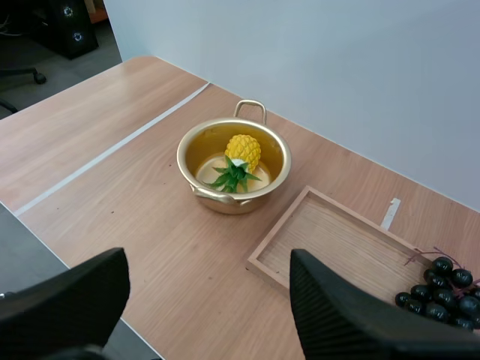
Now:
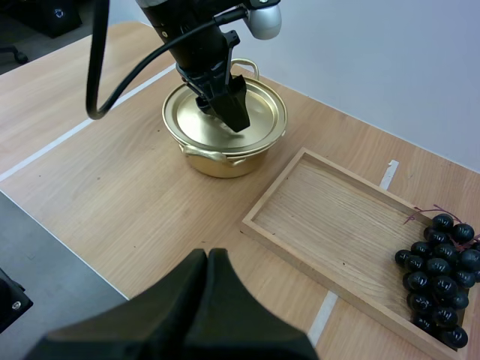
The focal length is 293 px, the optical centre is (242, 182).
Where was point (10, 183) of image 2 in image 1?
[31, 215]
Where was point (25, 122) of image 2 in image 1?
[45, 155]
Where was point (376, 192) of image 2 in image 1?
[377, 232]
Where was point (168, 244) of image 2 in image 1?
[176, 279]
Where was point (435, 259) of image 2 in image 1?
[433, 305]
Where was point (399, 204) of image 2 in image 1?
[400, 244]
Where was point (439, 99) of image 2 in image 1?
[439, 142]
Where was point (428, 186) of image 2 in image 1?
[429, 225]
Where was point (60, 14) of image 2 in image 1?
[78, 38]
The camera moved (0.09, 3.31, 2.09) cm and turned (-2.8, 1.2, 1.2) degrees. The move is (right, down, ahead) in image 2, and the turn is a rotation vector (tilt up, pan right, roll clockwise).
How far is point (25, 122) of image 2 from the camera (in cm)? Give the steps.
Same point in image 1: (45, 155)
Lens distortion: small
With the camera's turn undone = (45, 155) rotated by (2.8, -1.2, -1.2) degrees = (34, 144)
Disparity in y = 144 - 122 = 22 px
Pixels from centre = 144 - 182 = -38 px
Depth = (focal length × move down - pixels from centre × move ahead) / disparity = (293 × 3.31 - (-38) × 2.09) / 22 = (969.83 - (-79.42)) / 22 = 1049.25 / 22 = 47.7 cm
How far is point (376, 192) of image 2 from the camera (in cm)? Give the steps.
Same point in image 1: (377, 232)
Lens distortion: small
With the camera's turn undone = (377, 232) rotated by (2.8, -1.2, -1.2) degrees = (370, 214)
Disparity in y = 214 - 192 = 22 px
Pixels from centre = 214 - 182 = 32 px
Depth = (focal length × move down - pixels from centre × move ahead) / disparity = (293 × 3.31 - 32 × 2.09) / 22 = (969.83 - 66.88) / 22 = 902.95 / 22 = 41.0 cm
